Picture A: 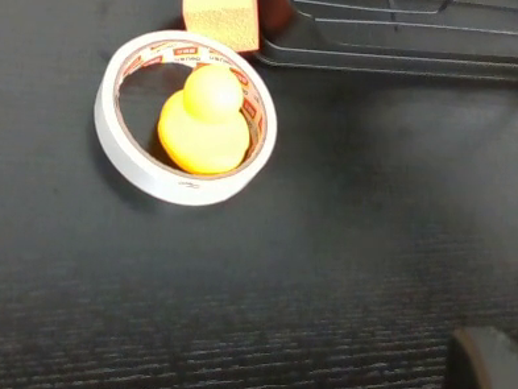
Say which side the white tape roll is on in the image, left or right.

left

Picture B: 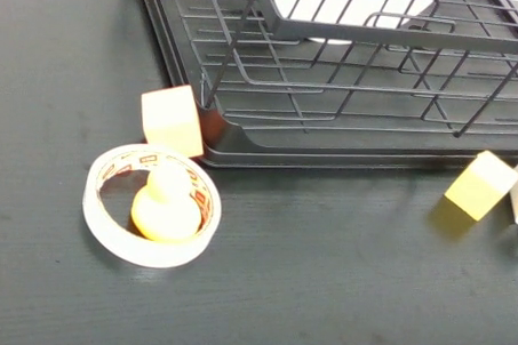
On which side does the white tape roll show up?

left

